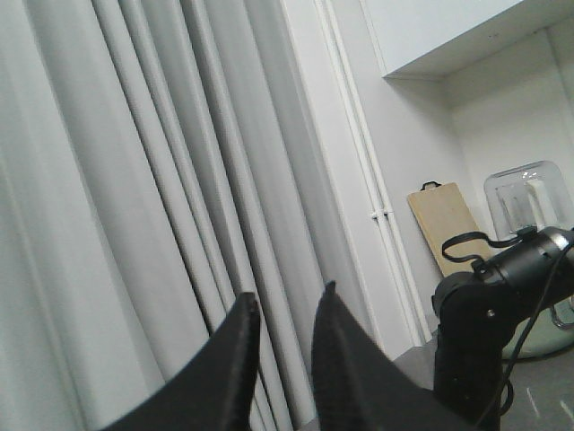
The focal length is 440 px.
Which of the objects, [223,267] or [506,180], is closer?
[223,267]

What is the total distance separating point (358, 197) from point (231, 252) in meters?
0.399

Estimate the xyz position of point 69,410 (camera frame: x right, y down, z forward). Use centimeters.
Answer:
(-29.6, 28.9, 60.7)

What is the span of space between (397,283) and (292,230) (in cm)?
33.6

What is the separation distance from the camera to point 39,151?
0.673m

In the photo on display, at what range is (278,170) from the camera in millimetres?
971

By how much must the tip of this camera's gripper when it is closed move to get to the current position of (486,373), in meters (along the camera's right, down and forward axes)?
(0.165, 0.113, 0.254)

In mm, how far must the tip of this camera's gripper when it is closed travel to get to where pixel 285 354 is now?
791

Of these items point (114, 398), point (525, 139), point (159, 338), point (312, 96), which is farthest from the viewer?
point (525, 139)

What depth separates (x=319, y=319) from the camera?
10.1 centimetres

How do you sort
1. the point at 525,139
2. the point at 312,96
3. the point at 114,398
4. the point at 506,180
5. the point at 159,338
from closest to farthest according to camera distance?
1. the point at 114,398
2. the point at 159,338
3. the point at 312,96
4. the point at 506,180
5. the point at 525,139

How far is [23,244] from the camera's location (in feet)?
2.151

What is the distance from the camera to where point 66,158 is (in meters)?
0.682

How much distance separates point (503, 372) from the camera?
1.232ft

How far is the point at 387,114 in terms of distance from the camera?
1271 mm

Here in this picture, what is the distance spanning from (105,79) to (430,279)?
3.015 ft

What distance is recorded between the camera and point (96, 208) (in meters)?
0.711

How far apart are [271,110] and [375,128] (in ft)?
1.188

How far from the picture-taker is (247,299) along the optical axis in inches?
4.21

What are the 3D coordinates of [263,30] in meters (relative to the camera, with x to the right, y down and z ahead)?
(-0.058, -0.399, 1.064)

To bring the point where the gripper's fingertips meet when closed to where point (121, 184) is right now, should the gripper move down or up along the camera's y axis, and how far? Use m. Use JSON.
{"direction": "up", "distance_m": 0.055}

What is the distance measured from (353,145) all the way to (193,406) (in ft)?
3.669

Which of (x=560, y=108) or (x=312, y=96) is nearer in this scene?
(x=312, y=96)

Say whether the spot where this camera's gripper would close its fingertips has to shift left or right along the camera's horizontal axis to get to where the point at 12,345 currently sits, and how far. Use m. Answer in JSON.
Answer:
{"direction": "left", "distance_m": 0.358}

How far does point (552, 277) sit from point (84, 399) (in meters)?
0.615

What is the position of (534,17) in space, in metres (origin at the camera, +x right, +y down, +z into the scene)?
(0.656, -0.479, 1.187)

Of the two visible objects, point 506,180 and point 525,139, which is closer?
point 506,180
